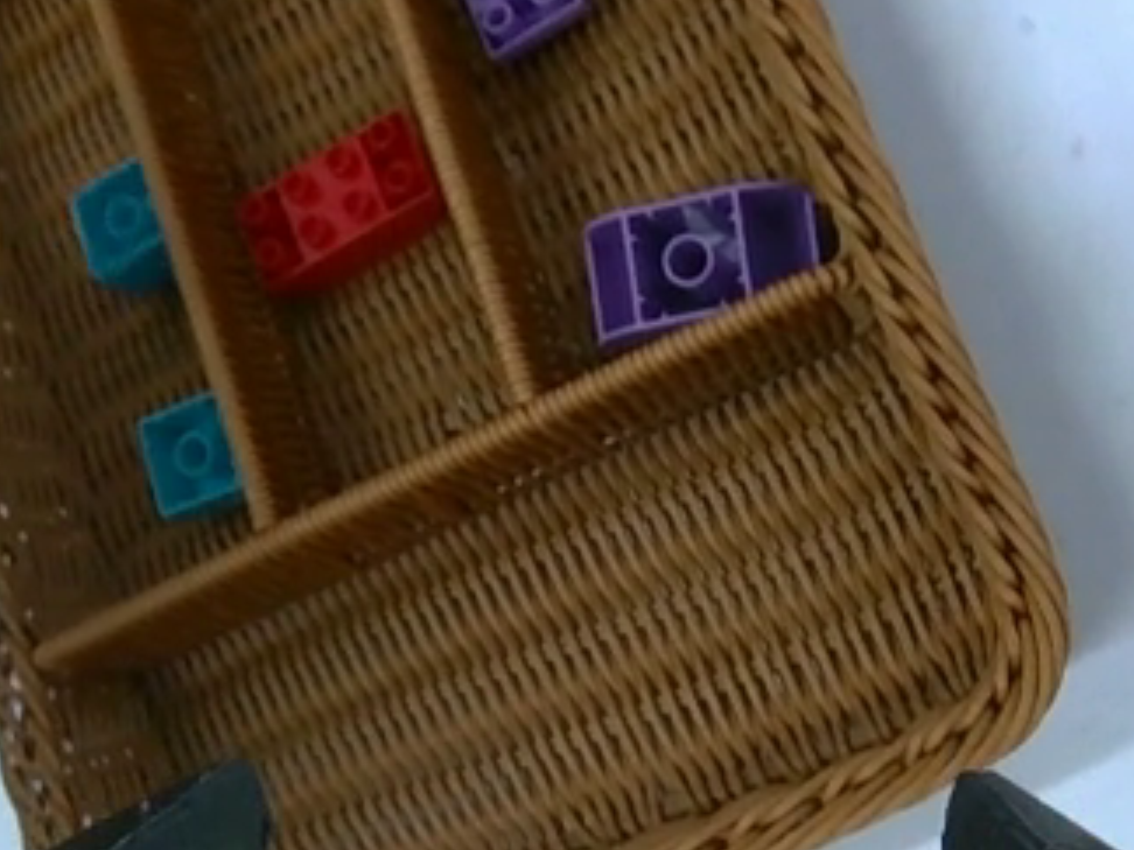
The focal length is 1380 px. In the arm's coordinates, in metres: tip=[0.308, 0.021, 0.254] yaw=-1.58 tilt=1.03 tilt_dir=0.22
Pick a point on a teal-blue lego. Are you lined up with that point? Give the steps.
Teal-blue lego: at (187, 449)
Spot straight below the gripper: (903, 795)
Gap right in the image ≈ -0.225 m
Gap up in the image ≈ 0.106 m
Image right, in the arm's axes = (cos(yaw), sin(yaw)) = (cos(-1.58), sin(-1.58)) = (-0.009, -1.000)
Image up, in the arm's axes = (-sin(yaw), cos(yaw)) = (1.000, -0.009)
Move = gap right * image right + gap up * image up = -0.225 * (-0.009, -1.000) + 0.106 * (1.000, -0.009) = (0.108, 0.224) m
Target = tip + move = (0.308, 0.021) + (0.108, 0.224) = (0.416, 0.245) m
Length of the move = sqrt(0.108^2 + 0.224^2) = 0.249 m
Lined up (within 0.02 m)? 0.249 >= 0.02, so no
